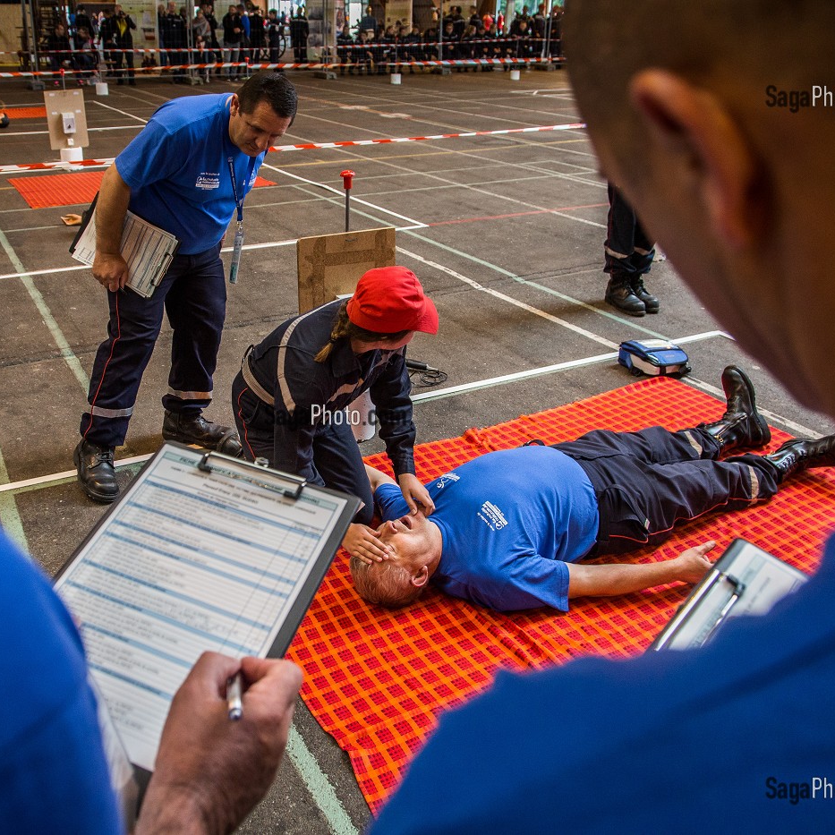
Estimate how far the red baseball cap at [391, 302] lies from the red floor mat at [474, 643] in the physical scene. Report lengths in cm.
107.4 centimeters.
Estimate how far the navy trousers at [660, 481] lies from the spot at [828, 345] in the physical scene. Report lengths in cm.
245.2 centimeters.
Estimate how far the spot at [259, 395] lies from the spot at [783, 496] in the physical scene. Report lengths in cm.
201.0 centimeters.
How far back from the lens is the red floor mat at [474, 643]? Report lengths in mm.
2966 millimeters.
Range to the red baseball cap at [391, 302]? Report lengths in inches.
118.4 inches.
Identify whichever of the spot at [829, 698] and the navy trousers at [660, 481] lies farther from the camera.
The navy trousers at [660, 481].
